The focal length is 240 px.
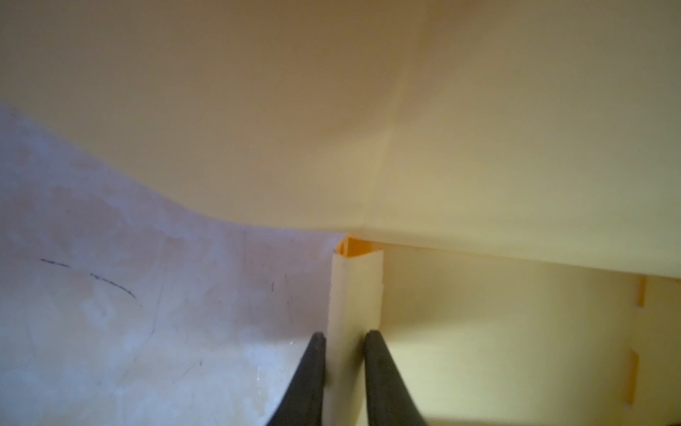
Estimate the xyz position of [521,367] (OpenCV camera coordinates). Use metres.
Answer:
(0.083, 0.070, 0.113)

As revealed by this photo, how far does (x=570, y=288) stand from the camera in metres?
0.112

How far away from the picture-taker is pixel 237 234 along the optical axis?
0.381 ft

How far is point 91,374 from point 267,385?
0.084m

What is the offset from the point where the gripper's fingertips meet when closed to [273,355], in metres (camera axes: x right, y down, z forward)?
(-0.034, 0.015, 0.023)

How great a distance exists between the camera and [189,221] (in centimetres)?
11.6

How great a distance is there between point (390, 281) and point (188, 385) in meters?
0.109

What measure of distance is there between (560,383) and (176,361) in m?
0.184

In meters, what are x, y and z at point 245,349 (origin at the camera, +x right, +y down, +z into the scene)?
(-0.049, 0.063, 0.117)

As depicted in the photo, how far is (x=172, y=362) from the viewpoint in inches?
4.56

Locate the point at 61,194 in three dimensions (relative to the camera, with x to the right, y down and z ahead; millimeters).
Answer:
(-135, -7, 114)

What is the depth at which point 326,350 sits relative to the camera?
8.2 cm

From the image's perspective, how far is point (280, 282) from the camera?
4.60 inches

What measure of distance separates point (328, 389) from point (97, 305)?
0.119 m

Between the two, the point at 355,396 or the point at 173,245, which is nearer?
the point at 355,396

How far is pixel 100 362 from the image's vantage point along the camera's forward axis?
0.377 feet

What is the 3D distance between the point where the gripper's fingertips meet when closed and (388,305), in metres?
0.032

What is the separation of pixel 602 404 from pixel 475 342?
6.6 centimetres

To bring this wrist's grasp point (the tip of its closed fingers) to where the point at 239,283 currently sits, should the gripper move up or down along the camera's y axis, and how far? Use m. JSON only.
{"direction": "up", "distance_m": 0.018}

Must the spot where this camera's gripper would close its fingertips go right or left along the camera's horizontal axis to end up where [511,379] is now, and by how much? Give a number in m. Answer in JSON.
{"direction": "right", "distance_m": 0.080}

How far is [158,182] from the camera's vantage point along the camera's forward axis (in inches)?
4.50

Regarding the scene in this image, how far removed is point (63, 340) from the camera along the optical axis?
11.4 cm

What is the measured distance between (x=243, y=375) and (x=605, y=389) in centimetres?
17.3

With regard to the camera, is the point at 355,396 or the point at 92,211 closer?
the point at 355,396
